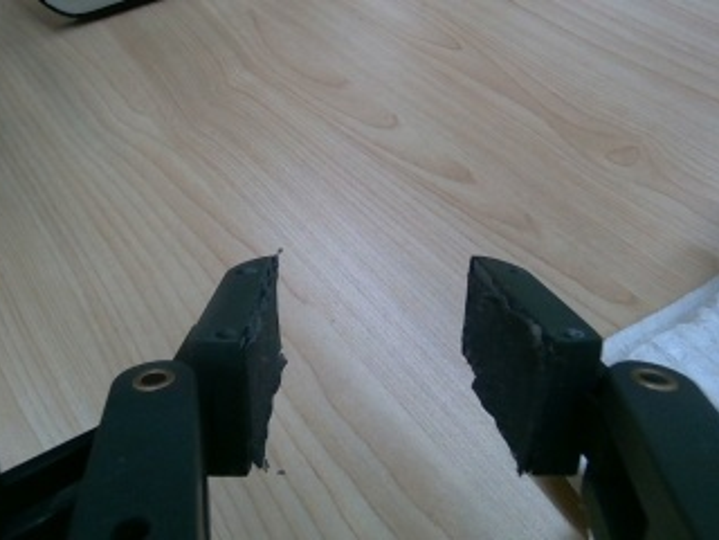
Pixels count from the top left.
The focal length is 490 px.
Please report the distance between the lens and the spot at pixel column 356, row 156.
around 23.9 cm

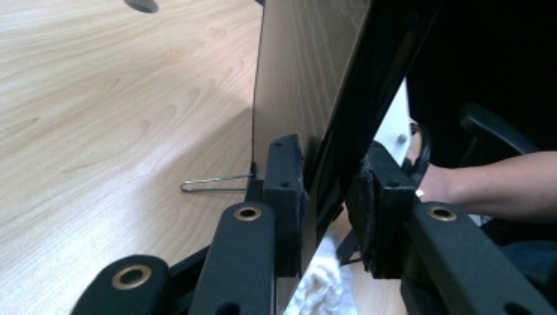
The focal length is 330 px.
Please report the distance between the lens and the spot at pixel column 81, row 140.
around 30.7 cm

